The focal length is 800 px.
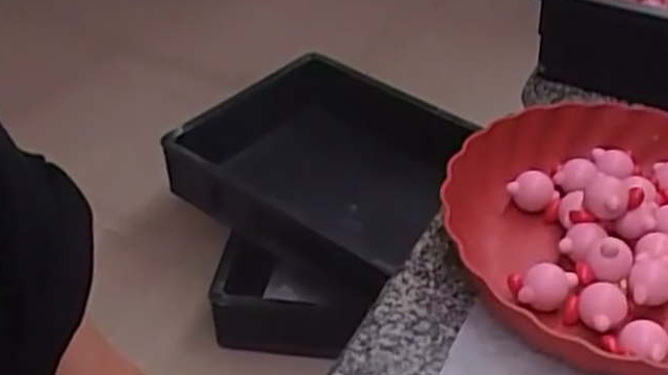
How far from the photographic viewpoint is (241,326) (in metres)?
1.411

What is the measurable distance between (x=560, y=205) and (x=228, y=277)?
973 millimetres

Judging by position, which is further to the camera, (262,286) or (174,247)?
(174,247)

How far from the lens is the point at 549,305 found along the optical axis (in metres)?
0.493

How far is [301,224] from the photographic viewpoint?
54.41 inches

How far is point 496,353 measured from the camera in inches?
18.62

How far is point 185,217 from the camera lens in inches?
63.15

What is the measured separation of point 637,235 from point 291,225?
3.014ft

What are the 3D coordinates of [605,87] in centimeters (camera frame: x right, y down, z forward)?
(24.4, -9.0, 69.8)

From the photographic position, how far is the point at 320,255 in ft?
4.533

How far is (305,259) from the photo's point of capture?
55.41 inches

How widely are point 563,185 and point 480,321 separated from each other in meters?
0.148

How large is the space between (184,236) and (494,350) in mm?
1194

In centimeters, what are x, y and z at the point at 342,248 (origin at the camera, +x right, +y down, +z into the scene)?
(1.6, 10.3, 135.0)

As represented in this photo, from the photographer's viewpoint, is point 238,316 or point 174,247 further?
point 174,247

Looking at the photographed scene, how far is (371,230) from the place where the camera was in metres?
1.589

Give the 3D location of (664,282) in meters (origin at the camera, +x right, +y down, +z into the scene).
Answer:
(0.209, 0.060, 0.488)

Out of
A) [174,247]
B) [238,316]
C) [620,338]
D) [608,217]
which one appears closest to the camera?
[620,338]

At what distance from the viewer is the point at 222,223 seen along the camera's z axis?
151.6cm

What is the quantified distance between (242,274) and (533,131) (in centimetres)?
96.6

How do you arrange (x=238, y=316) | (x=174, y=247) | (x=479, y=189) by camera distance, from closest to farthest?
(x=479, y=189) → (x=238, y=316) → (x=174, y=247)

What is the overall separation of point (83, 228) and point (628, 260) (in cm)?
34.9
